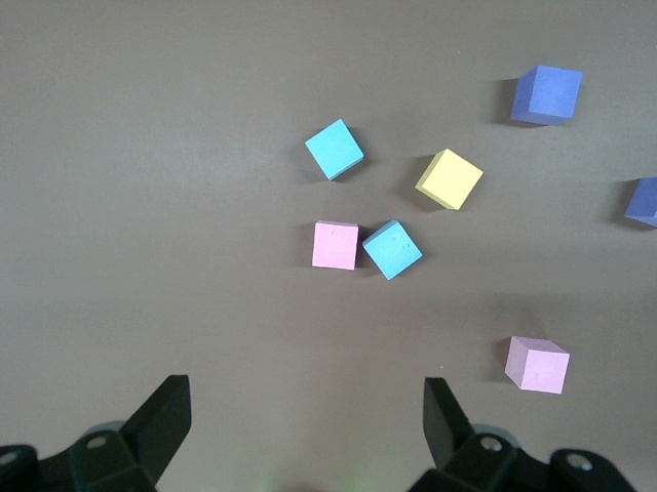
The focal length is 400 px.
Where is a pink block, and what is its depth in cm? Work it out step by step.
Pixel: (537, 364)
Endpoints: (532, 390), (542, 339)
Size in pixels = √((542 − 532)² + (390 − 339)²) = 52 px
Actual size ≈ 7.8 cm
Distance = focal length × actual size ÷ size in pixels = 400 × 7.8 ÷ 52 = 60.0 cm
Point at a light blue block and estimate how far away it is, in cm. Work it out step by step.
Pixel: (334, 148)
Endpoints: (322, 130), (347, 168)
Size in pixels = √((347 − 322)² + (168 − 130)²) = 45 px
Actual size ≈ 6.3 cm
Distance = focal length × actual size ÷ size in pixels = 400 × 6.3 ÷ 45 = 56.0 cm
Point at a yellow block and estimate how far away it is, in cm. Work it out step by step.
Pixel: (450, 176)
Endpoints: (435, 199), (462, 158)
Size in pixels = √((462 − 435)² + (199 − 158)²) = 49 px
Actual size ≈ 6.6 cm
Distance = focal length × actual size ÷ size in pixels = 400 × 6.6 ÷ 49 = 53.9 cm
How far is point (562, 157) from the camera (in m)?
0.59
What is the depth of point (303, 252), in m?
0.62
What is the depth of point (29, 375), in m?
0.67
